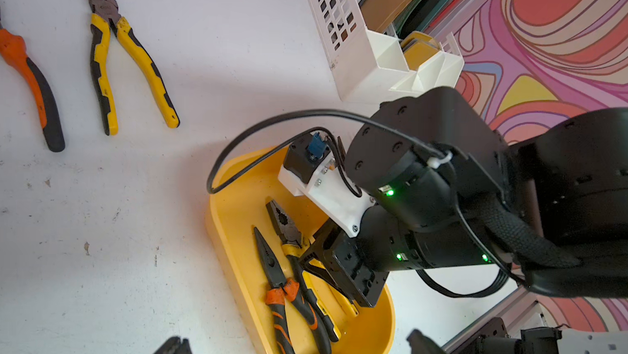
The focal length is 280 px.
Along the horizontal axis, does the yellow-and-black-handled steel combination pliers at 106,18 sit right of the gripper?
No.
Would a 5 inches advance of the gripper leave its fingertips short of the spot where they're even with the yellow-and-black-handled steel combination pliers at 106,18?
Yes.
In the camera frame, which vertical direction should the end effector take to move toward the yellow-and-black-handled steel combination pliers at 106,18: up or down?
Up.
